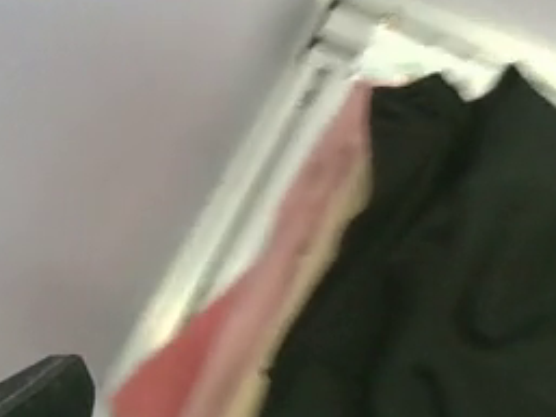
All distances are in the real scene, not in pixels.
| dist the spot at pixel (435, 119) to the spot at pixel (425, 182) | 1.0 inches |
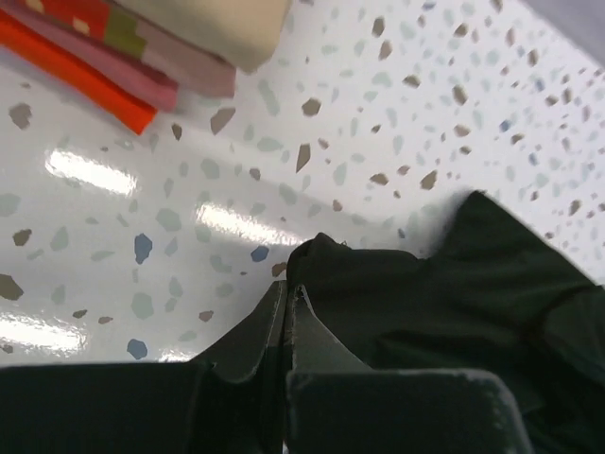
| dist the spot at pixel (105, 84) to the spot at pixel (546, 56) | 19.0 inches |
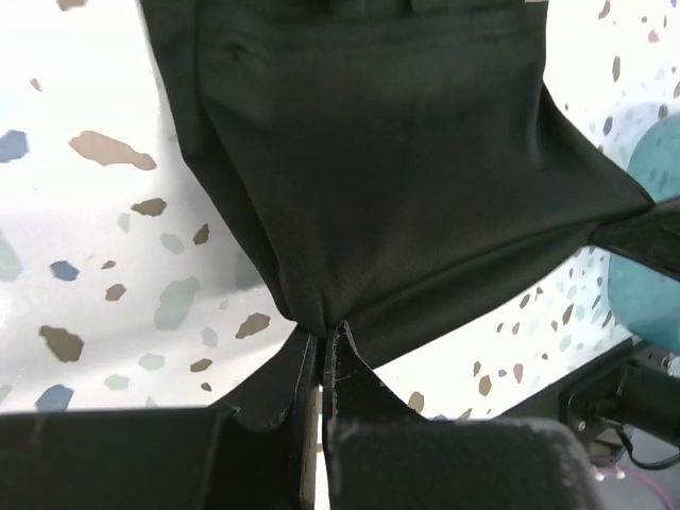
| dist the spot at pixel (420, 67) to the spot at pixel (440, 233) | 3.9 inches |
